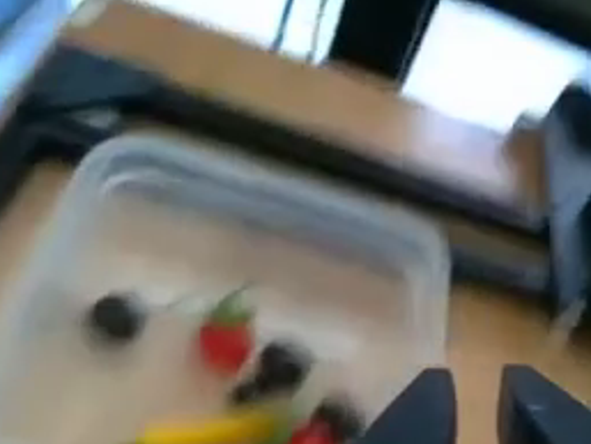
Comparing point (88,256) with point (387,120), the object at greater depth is point (387,120).
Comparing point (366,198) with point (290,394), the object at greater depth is point (366,198).
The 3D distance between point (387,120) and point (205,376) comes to 249 millimeters.
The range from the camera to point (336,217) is 376 millimeters.
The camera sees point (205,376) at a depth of 355 millimeters.
